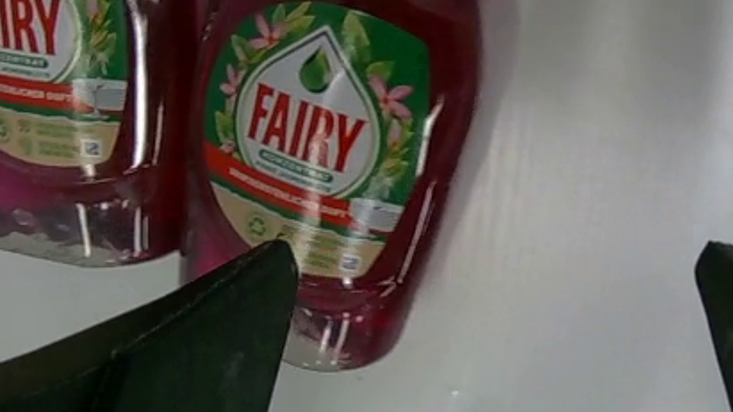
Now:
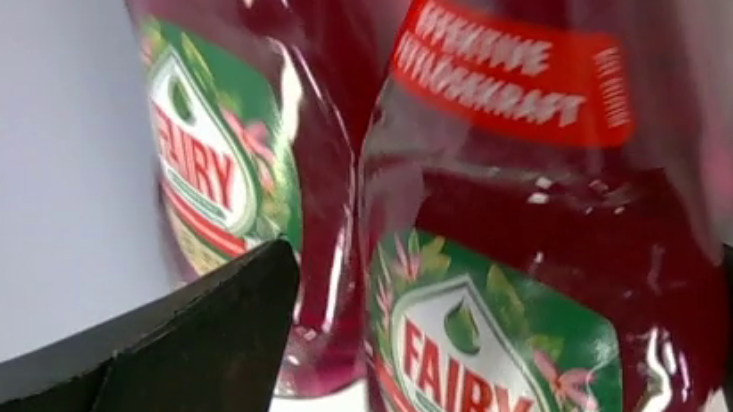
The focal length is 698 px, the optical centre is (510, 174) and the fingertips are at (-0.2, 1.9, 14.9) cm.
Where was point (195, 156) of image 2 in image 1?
[15, 12]
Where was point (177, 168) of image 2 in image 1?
out of view
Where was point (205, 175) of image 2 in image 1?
[28, 28]
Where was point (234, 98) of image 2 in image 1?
out of view
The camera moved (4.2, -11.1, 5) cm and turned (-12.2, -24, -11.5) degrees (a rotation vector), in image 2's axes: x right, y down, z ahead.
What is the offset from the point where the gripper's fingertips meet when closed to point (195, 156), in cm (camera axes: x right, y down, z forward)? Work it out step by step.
Same point in image 1: (15, 12)
Lens distortion: small
Without the rotation = (15, 12) rotated by (12.2, 24, 11.5) degrees = (397, -175)
Parallax in y = -175 - 156 = -331 px
Pixels from centre = -175 - 174 = -349 px
Depth = (focal length × move down - pixels from centre × move ahead) / parallax = (698 × (-11.1) - (-349) × 5) / (-331) = (-7747.8 - (-1745)) / (-331) = -6002.8 / (-331) = 18.1 cm
Right of the camera = (x - centre x) × depth / focal length = (195 - 510) × 18.1 / 698 = -8.2 cm
Down from the camera = (y - centre y) × depth / focal length = (156 - 174) × 18.1 / 698 = -0.5 cm
From the fingertips = (right, down, depth) - fingertips = (-8.2, -0.5, 18.1) - (-0.2, 1.9, 14.9) = (-8.0, -2.4, 3.2) cm
Would the fingertips close on that exact spot? no
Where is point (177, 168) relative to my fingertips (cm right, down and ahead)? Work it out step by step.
Same point in image 1: out of view, so can't triangulate
Depth by eye ≈ 18.9 cm
Right of the camera = (x - centre x) × depth / focal length = (177 - 510) × 18.9 / 698 = -9.0 cm
Down from the camera = (y - centre y) × depth / focal length = (168 - 174) × 18.9 / 698 = -0.2 cm
From the fingertips = (right, down, depth) - fingertips = (-9.0, -0.2, 18.9) - (-0.2, 1.9, 14.9) = (-8.8, -2.1, 4.0) cm
Would the fingertips close on that exact spot? no
